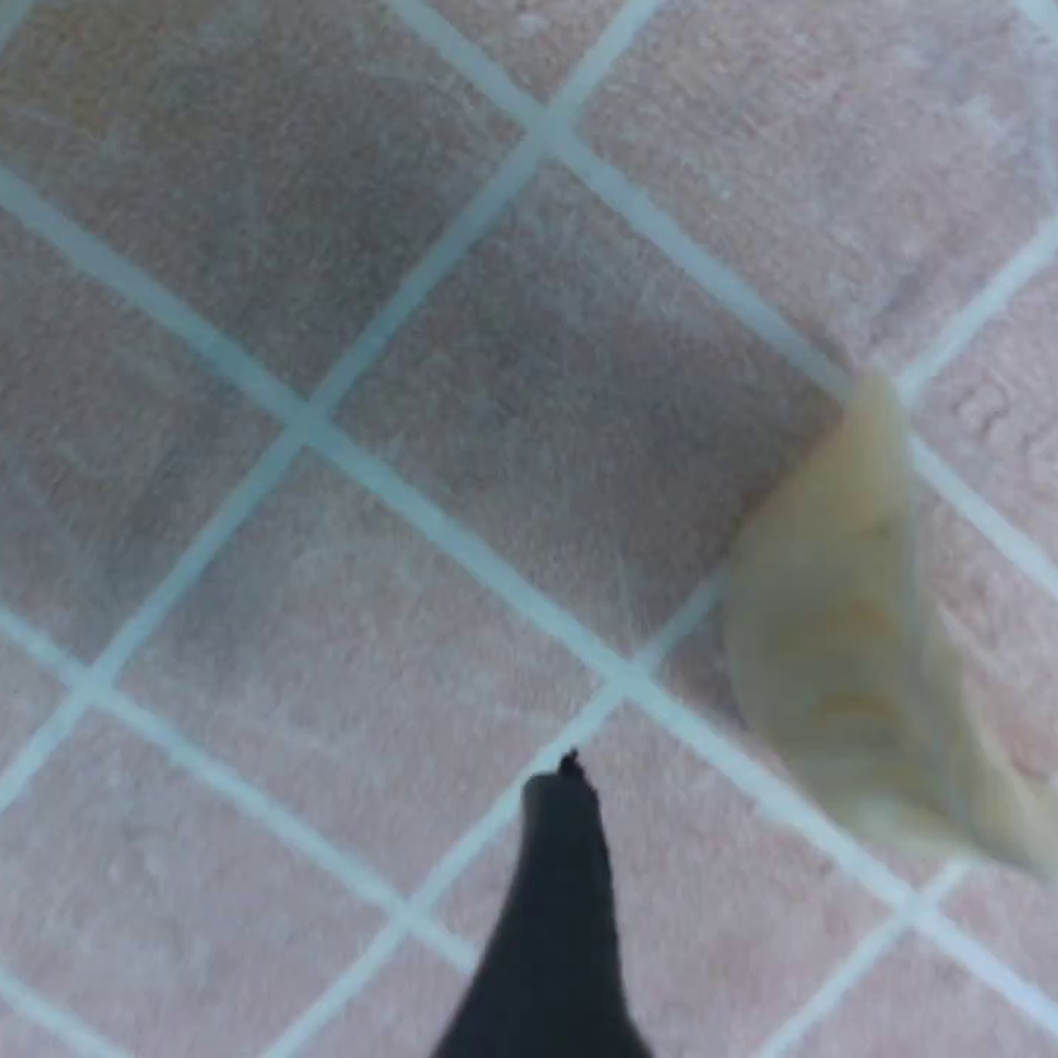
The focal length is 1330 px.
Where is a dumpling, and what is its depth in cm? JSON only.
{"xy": [861, 661], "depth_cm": 15.6}
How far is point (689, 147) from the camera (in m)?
0.14
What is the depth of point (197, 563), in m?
0.15
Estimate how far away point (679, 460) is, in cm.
15.2
